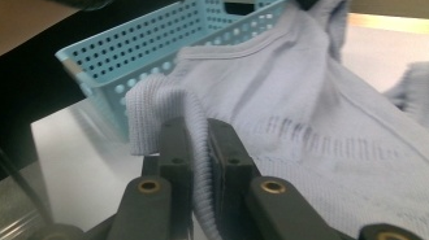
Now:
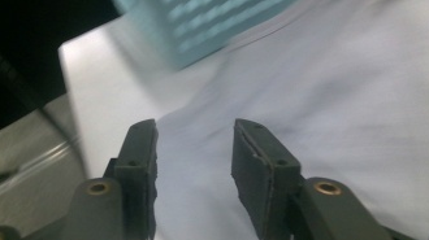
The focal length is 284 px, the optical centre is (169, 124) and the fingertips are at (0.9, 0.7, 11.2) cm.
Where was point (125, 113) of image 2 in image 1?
[88, 177]
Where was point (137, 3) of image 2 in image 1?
[94, 94]
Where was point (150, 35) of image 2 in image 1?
[107, 115]
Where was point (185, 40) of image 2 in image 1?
[132, 119]
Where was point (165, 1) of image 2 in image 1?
[118, 92]
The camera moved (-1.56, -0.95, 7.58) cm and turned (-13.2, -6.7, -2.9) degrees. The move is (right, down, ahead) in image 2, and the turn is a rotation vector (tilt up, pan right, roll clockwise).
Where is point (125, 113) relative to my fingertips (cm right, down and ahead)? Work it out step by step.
Match in image 1: (88, 177)
Lens distortion: small
Without the rotation = (88, 177) rotated by (13.2, 6.7, 2.9) degrees = (123, 107)
Parallax in y = 107 - 113 = -6 px, too small to triangulate
Depth by eye ≈ 24.7 cm
Right of the camera = (x - centre x) · depth / focal length = (125 - 169) · 24.7 / 284 = -3.8 cm
Down from the camera = (y - centre y) · depth / focal length = (113 - 124) · 24.7 / 284 = -1.0 cm
Offset = (right, down, depth) - fingertips = (-3.8, -1.0, 24.7) - (0.9, 0.7, 11.2) = (-4.7, -1.7, 13.5) cm
Between the fingers? no
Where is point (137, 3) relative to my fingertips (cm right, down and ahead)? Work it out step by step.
Match in image 1: (94, 94)
Lens distortion: small, but there's too little parallax to triangulate reliably
Depth by eye ≈ 24.1 cm
Right of the camera ≈ -2.8 cm
Down from the camera ≈ -10.4 cm
Offset = (right, down, depth) - fingertips = (-2.8, -10.4, 24.1) - (0.9, 0.7, 11.2) = (-3.7, -11.1, 12.9) cm
Between the fingers? no
